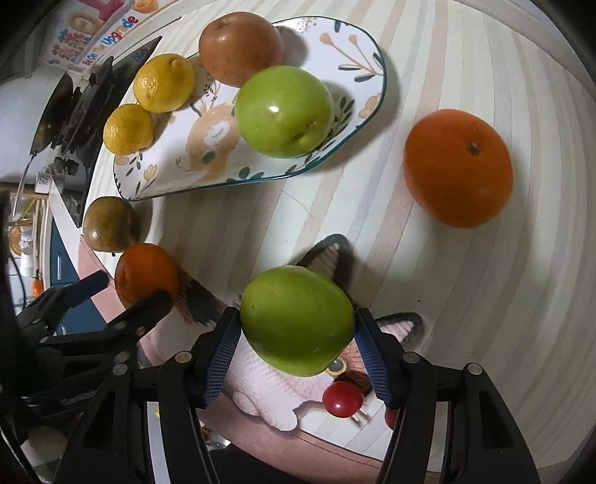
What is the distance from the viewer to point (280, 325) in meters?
0.095

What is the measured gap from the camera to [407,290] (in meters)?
0.126

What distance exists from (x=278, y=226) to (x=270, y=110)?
0.254 ft

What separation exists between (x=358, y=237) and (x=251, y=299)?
0.073m

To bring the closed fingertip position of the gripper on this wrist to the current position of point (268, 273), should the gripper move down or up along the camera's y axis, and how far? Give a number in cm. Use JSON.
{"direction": "up", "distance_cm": 2.7}

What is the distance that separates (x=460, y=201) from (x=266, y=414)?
201 millimetres

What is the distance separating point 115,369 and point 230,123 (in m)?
0.178

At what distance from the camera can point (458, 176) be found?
0.077 m

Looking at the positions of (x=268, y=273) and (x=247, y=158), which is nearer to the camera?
(x=268, y=273)

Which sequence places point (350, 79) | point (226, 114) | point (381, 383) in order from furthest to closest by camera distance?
point (226, 114) > point (350, 79) > point (381, 383)

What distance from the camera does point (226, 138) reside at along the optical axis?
0.518 ft

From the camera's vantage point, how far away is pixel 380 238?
0.131m

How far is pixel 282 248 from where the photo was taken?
0.498 feet

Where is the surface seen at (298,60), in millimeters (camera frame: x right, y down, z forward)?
(1, -154, 136)

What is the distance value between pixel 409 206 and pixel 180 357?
14.0 cm

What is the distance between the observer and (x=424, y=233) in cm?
12.2

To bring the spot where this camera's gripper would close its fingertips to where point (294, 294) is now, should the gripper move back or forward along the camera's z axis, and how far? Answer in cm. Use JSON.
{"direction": "back", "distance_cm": 3.1}

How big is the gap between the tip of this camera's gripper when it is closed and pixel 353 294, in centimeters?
3.6

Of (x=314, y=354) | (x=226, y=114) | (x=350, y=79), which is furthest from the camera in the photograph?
(x=226, y=114)

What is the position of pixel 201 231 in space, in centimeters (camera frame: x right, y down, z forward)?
(-7.6, -1.8, 17.5)

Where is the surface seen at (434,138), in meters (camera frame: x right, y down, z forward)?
(0.063, -0.053, 0.082)

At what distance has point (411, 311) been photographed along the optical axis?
12.5cm

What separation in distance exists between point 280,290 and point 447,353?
0.382ft

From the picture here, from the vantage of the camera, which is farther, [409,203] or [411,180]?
[409,203]

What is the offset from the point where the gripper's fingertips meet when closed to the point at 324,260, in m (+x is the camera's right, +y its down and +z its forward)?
(0.016, -0.032, 0.013)

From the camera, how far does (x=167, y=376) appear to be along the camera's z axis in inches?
2.35

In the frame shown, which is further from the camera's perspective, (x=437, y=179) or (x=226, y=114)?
(x=226, y=114)
